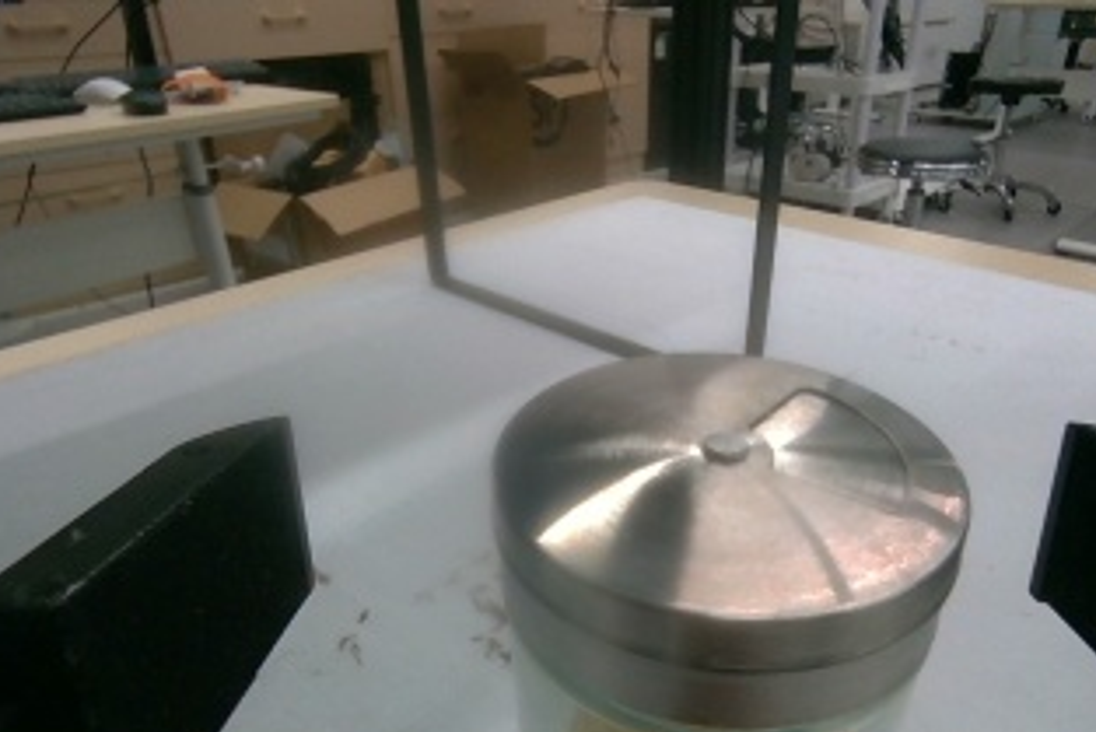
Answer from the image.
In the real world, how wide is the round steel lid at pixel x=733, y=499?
4.6 cm
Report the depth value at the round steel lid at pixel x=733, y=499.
7.4 cm
